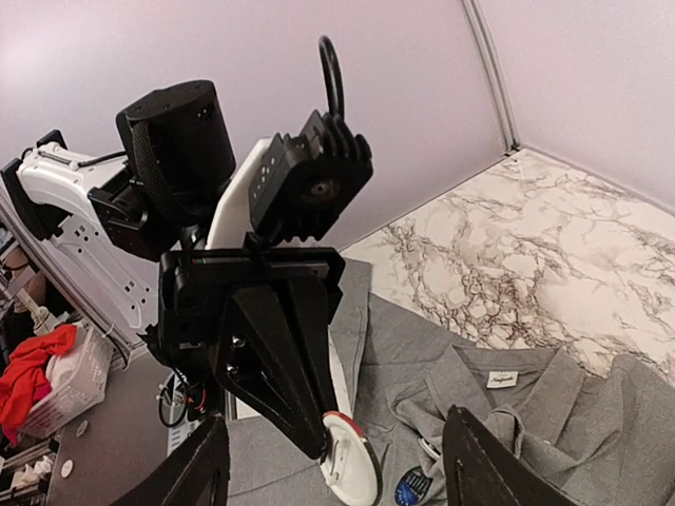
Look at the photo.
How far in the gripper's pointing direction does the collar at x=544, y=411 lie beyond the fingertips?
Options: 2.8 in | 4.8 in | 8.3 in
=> 4.8 in
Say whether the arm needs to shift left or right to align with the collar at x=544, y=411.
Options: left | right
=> right
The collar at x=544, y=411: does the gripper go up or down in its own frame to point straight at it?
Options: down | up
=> down
